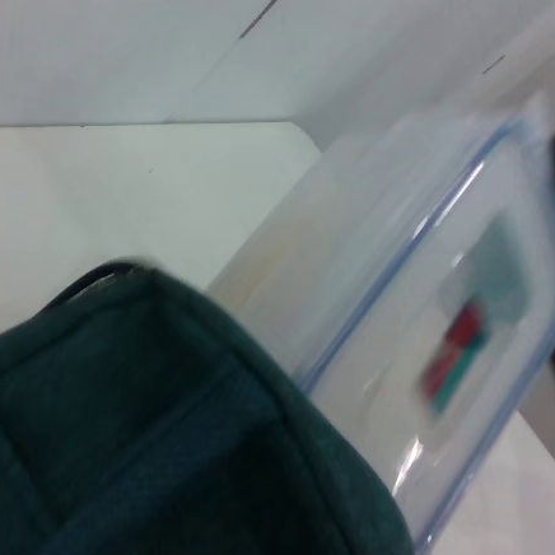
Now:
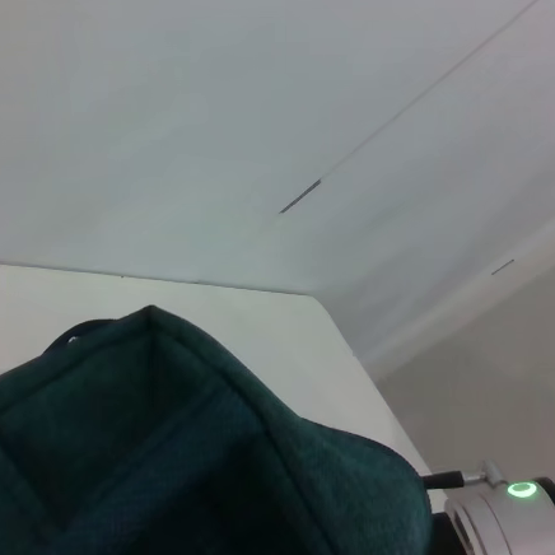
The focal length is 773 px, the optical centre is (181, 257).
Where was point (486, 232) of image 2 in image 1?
[472, 30]
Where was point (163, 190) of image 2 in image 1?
[104, 30]
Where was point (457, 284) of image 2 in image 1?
[447, 89]
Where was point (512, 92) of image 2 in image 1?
out of view
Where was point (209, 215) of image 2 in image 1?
[162, 52]
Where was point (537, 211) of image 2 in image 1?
[525, 2]
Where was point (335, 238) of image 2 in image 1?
[306, 59]
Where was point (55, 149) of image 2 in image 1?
out of view
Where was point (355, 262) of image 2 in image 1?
[333, 81]
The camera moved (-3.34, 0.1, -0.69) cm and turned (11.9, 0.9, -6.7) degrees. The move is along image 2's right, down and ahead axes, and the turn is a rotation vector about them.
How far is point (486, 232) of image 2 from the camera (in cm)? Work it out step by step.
Match in image 1: (472, 30)
Lens distortion: small
With the camera's turn undone = (472, 30) rotated by (-11.9, -0.9, 6.7) degrees = (463, 230)
Shift in x = 463 - 486 = -23 px
Pixels from centre = 463 - 181 = 282 px
Depth = (focal length · move right - pixels from centre · move ahead) / shift = (773 · (-3.34) - 282 · (-0.69)) / (-23) = (-2581.82 - (-194.58)) / (-23) = -2387.24 / (-23) = 103.8 cm
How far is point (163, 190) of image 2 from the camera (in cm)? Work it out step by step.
Match in image 1: (104, 30)
Lens distortion: small
With the camera's turn undone = (104, 30) rotated by (-11.9, -0.9, 6.7) degrees = (112, 188)
Shift in x = 112 - 163 = -51 px
Pixels from centre = 112 - 181 = -69 px
Depth = (focal length · move right - pixels from centre · move ahead) / shift = (773 · (-3.34) - (-69) · (-0.69)) / (-51) = (-2581.82 - 47.61) / (-51) = -2629.43 / (-51) = 51.6 cm
